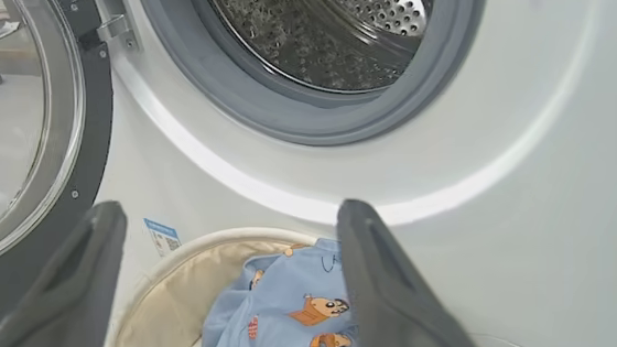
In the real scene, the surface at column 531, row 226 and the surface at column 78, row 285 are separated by 15.4 inches, point to point.
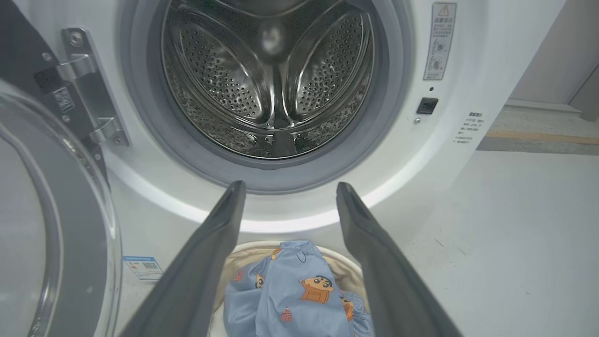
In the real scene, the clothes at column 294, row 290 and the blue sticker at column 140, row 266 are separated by 13.2 inches, point to point.
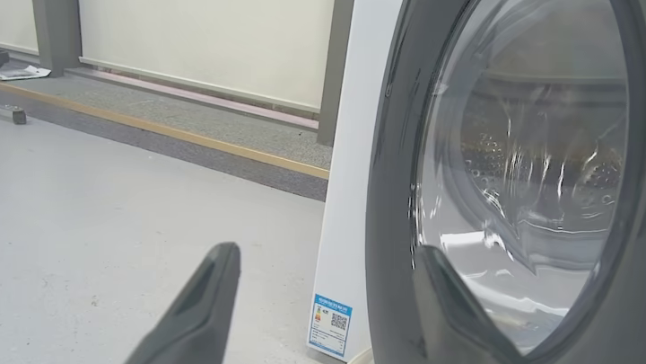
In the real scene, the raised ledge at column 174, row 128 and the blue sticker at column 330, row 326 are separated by 40.9 inches, point to point.
